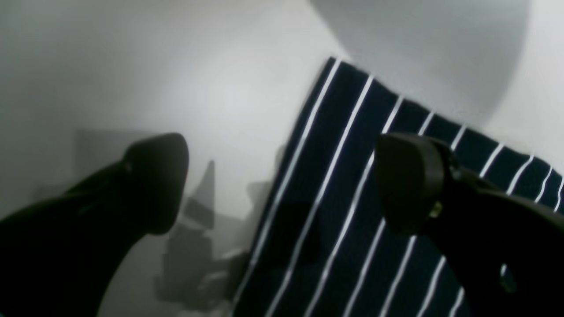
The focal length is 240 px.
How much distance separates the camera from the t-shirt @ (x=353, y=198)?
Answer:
16.4 cm
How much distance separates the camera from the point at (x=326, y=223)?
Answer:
16.3 cm
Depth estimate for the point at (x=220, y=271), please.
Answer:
16.3 cm
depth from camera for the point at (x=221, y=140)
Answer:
16.4 cm
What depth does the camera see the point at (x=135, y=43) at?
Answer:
16.2 cm
